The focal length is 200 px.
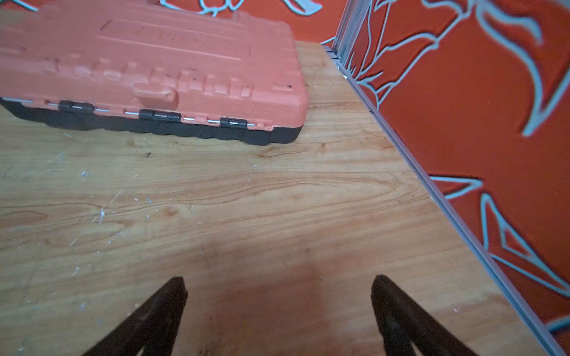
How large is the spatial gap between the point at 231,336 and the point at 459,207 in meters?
0.29

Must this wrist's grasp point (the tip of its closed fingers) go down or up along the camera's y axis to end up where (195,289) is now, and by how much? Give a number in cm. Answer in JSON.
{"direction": "down", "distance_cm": 2.1}

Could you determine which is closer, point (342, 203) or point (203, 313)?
point (203, 313)

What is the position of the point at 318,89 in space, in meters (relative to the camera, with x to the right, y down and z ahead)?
(0.064, -0.125, 0.318)

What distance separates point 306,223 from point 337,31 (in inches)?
17.79

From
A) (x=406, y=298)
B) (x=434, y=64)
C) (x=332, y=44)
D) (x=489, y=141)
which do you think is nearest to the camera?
(x=406, y=298)

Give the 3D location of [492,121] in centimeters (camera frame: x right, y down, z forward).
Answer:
(22.9, -5.2, 21.4)

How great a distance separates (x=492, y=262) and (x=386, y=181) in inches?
5.37

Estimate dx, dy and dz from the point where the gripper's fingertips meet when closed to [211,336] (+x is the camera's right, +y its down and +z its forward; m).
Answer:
(-0.041, 0.040, 0.024)

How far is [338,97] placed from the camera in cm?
31.5

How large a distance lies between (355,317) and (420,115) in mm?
272

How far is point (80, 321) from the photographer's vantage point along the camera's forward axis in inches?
4.46

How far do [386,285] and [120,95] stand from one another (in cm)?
22.2

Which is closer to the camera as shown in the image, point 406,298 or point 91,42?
point 406,298

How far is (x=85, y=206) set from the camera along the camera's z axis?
0.15m

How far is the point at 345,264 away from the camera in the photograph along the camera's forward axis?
0.524 feet

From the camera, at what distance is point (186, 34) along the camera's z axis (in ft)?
0.72

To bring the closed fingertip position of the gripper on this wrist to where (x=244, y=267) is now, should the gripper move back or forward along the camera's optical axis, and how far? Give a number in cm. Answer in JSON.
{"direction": "forward", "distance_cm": 5.0}

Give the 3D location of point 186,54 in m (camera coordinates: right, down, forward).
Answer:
(-0.091, -0.110, 0.197)

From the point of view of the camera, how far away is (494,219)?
0.715ft

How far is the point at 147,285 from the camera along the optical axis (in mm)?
128

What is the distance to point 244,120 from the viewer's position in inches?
7.39

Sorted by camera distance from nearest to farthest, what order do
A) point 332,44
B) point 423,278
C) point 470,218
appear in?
point 423,278 → point 470,218 → point 332,44

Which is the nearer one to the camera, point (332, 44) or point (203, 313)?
point (203, 313)

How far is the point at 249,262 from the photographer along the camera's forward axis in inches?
5.83

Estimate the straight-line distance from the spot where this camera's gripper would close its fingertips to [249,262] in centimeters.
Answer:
5.8

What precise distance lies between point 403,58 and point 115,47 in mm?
371
